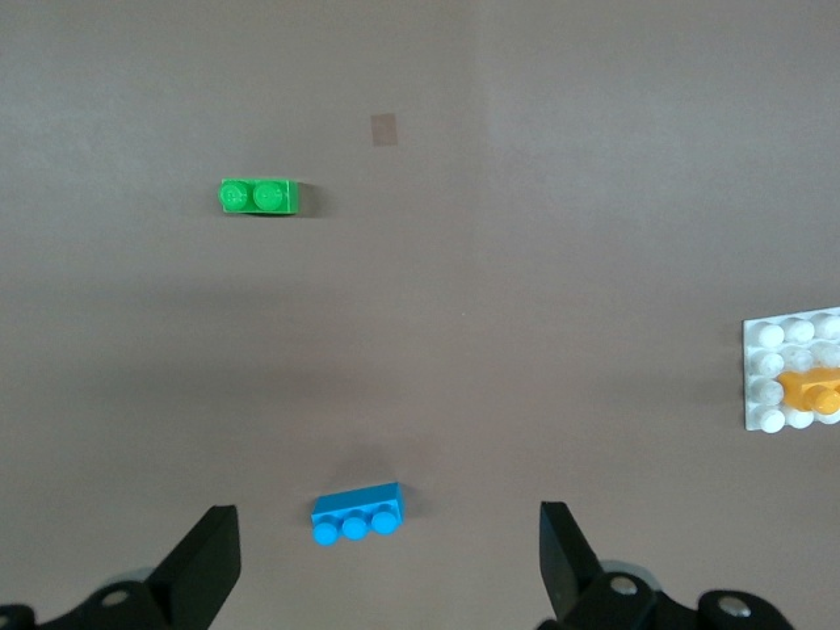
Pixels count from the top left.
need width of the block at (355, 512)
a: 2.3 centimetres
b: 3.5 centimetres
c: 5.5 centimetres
c: 5.5 centimetres
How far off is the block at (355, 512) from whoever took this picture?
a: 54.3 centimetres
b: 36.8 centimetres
a: 54.3 centimetres
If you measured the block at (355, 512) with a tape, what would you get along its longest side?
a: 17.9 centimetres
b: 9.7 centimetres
b: 9.7 centimetres
